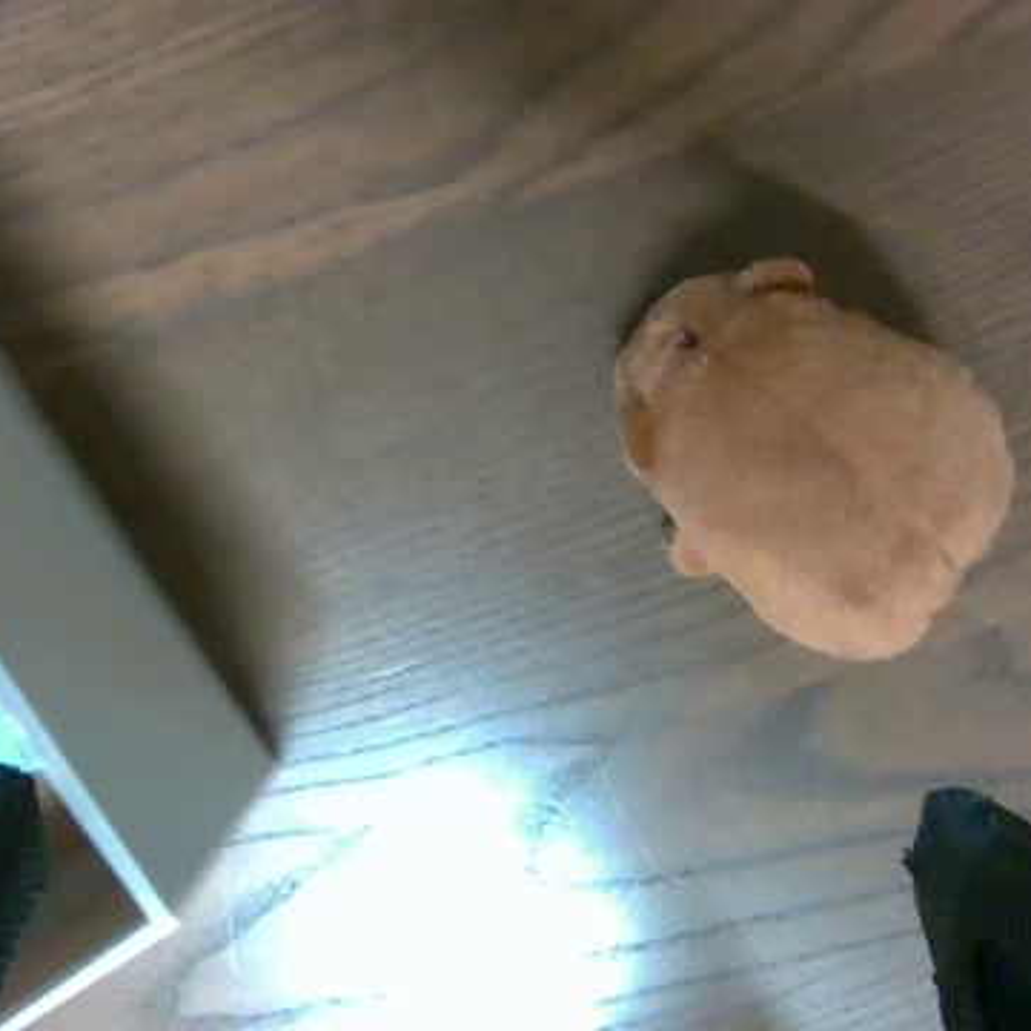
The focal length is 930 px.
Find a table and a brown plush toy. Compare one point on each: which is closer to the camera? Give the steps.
Table: at (508, 917), depth ≈ 32.0 cm
Brown plush toy: at (817, 456), depth ≈ 22.3 cm
Comparison: 22.3 < 32.0
Closer: brown plush toy
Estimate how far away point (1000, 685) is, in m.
0.303
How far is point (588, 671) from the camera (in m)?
0.311
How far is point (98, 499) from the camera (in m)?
0.315
